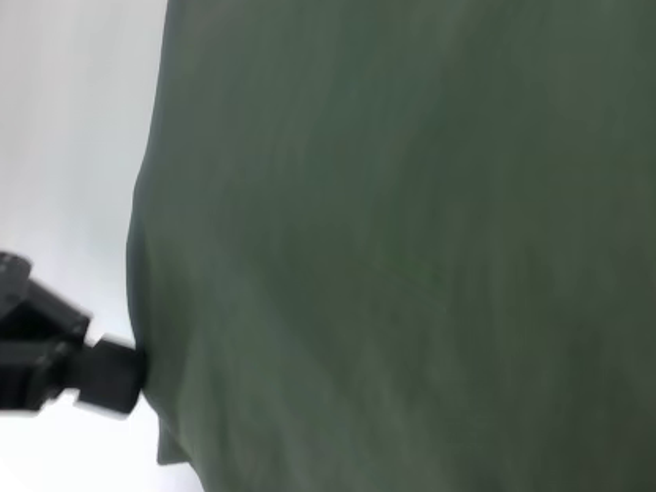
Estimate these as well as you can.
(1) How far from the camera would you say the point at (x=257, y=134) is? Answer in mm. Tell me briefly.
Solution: The point at (x=257, y=134) lies at roughly 294 mm from the camera.
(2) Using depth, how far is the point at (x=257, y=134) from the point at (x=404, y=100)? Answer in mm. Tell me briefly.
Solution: The point at (x=257, y=134) and the point at (x=404, y=100) are 57 mm apart.
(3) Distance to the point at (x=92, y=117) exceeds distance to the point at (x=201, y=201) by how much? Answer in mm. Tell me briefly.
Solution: Relative to the point at (x=201, y=201), the point at (x=92, y=117) is further back by 154 mm.
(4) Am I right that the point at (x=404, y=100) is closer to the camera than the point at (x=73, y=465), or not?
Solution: Yes.
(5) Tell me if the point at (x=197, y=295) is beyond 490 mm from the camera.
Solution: No.
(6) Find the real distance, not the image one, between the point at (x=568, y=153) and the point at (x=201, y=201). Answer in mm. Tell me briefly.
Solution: The 3D distance between the point at (x=568, y=153) and the point at (x=201, y=201) comes to 132 mm.
